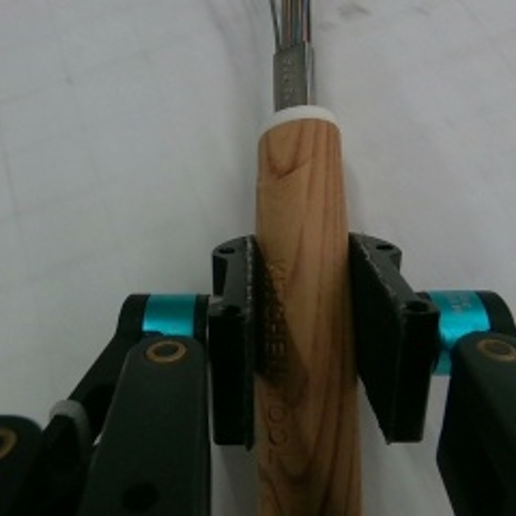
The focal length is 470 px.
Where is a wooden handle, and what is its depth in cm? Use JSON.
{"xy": [308, 463], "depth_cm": 7.1}
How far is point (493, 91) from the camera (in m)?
0.13
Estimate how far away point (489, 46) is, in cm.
13.1
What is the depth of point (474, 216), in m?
0.11
